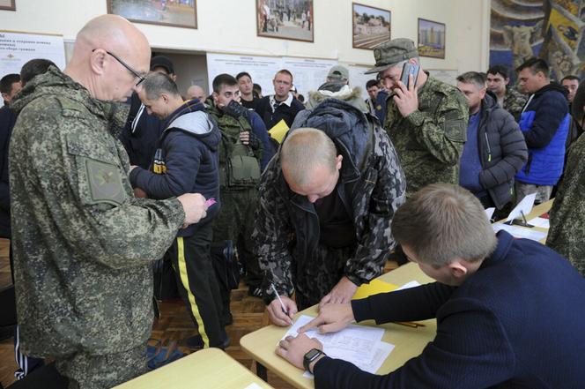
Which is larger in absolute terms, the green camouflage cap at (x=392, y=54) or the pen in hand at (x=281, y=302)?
green camouflage cap
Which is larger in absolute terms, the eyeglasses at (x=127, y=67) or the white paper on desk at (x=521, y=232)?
white paper on desk
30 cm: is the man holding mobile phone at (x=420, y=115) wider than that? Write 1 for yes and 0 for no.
1
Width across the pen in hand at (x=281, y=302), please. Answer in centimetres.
1
